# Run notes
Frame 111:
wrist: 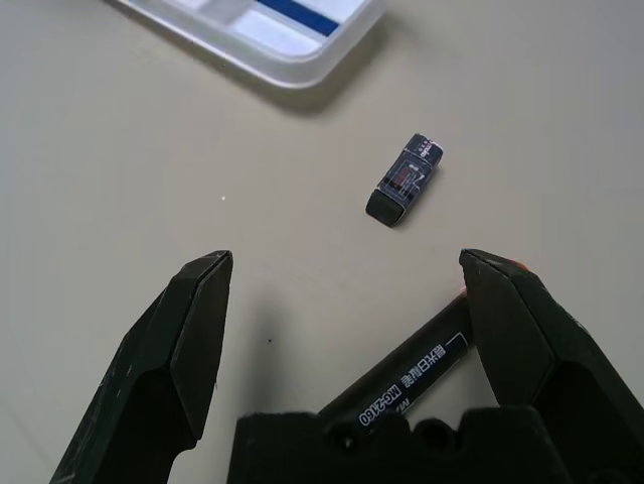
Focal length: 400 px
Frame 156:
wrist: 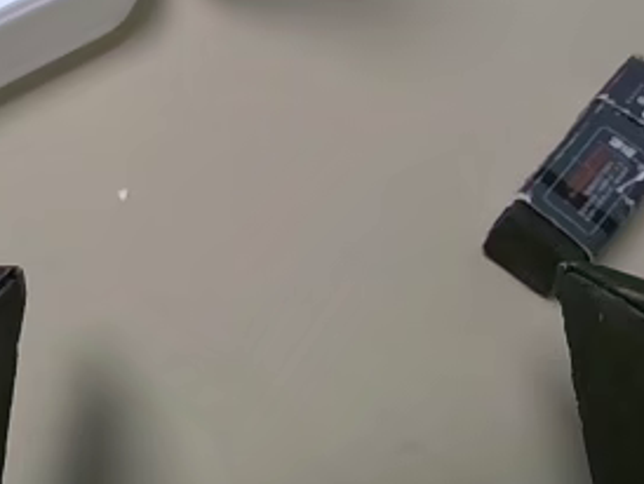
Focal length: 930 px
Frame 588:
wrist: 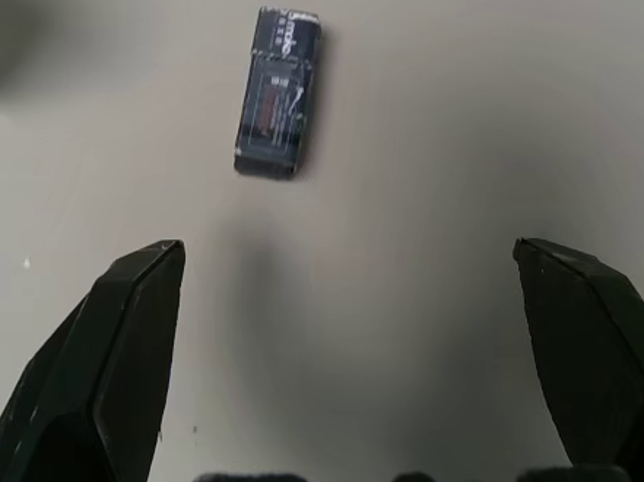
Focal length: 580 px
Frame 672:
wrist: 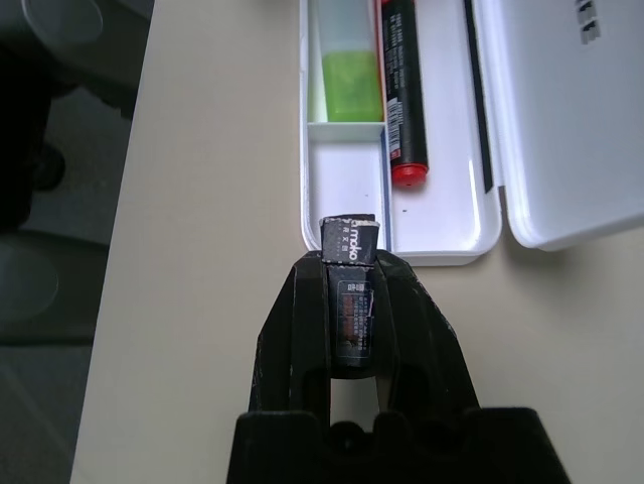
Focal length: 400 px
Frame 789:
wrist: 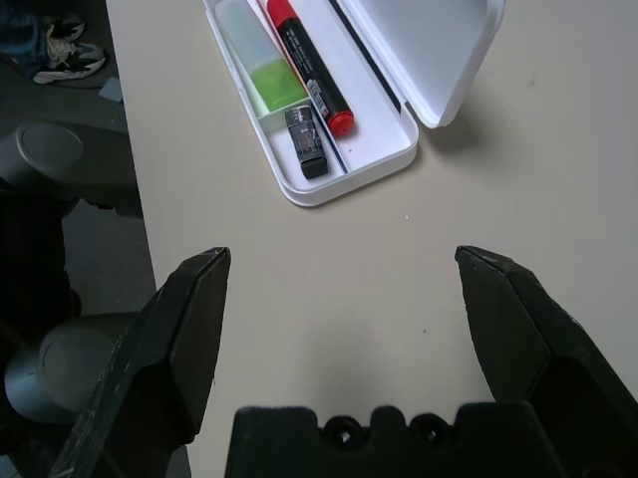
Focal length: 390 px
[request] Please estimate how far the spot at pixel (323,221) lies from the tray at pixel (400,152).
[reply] 5.8cm
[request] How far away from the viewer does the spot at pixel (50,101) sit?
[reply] 128.7cm
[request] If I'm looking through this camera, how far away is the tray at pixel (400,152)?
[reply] 22.0cm
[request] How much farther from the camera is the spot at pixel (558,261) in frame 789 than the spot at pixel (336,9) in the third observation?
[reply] 4.5cm
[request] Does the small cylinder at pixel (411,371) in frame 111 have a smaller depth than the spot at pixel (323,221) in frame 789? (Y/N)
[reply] Y
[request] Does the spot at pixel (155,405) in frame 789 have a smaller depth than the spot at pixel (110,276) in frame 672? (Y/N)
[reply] Y
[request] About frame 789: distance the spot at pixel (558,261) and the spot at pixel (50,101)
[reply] 154.2cm
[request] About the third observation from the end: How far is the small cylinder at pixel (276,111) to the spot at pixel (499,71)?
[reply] 6.3cm
